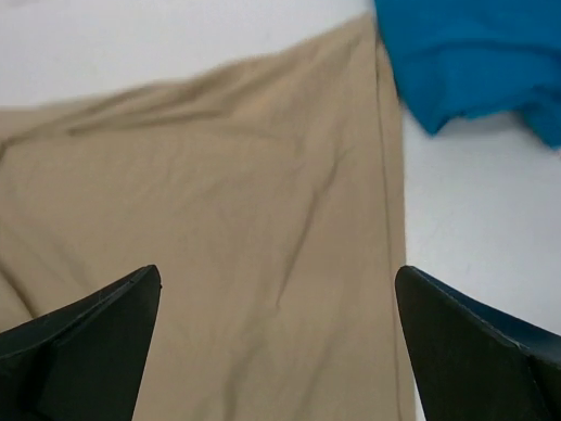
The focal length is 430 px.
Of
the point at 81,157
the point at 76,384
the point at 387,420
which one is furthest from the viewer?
the point at 81,157

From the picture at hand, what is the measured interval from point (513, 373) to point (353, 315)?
29.6 centimetres

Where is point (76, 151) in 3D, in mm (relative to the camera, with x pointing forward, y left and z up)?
(434, 207, 60)

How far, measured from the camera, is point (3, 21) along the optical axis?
481 millimetres

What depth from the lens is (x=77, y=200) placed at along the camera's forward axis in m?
0.422

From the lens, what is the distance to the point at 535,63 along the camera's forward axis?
12.67 inches

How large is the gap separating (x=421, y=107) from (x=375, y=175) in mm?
69

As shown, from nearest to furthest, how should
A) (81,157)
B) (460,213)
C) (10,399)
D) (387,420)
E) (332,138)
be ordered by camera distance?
(10,399), (387,420), (460,213), (332,138), (81,157)

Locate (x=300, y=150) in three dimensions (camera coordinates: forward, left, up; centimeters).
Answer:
(40.1, -1.8, 5.6)

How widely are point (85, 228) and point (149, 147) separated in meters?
0.101

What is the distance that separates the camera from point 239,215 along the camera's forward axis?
0.396 m

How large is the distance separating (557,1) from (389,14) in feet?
0.420

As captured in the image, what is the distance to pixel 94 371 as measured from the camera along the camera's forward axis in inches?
3.82

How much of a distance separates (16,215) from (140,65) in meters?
0.197

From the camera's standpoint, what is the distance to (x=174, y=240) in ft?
1.310

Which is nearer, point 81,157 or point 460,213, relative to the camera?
point 460,213

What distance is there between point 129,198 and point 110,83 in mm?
128

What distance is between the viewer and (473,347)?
3.53 inches

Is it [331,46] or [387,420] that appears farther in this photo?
[331,46]

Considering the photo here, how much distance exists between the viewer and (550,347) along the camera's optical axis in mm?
77

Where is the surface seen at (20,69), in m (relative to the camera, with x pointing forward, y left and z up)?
(0.464, 0.283, 0.152)

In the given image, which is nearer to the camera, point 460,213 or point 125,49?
point 460,213

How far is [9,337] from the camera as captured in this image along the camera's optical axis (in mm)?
85
